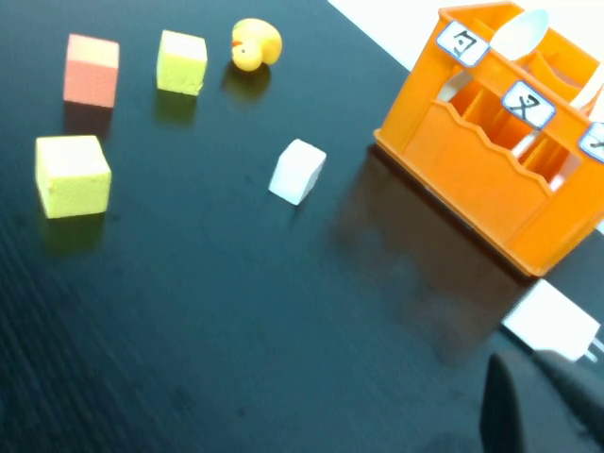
### To crop the pink-orange cube at pixel (92,58) out of the photo while keeping the yellow block at pixel (72,169), which edge should you trim from: top or bottom? Answer in JSON.
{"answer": "top"}

### To swap the duck and the pink-orange cube at pixel (92,58), which way should someone at the camera slide the duck, right or left? Answer in JSON.
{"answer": "left"}

### Reading this image like a line of Arabic text, which would you reach first, the yellow block at pixel (72,169) or the duck? Answer in JSON.
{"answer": "the duck"}

### Cropping away the lower part of the picture bit by bit, which of the pink-orange cube at pixel (92,58) or the yellow block at pixel (72,169) is the last to remain? Answer in JSON.
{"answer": "the pink-orange cube"}

### If the camera pans steadily, which direction, left or right, keeps the pink-orange cube at pixel (92,58) in view the longest? Answer in JSON.
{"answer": "left"}

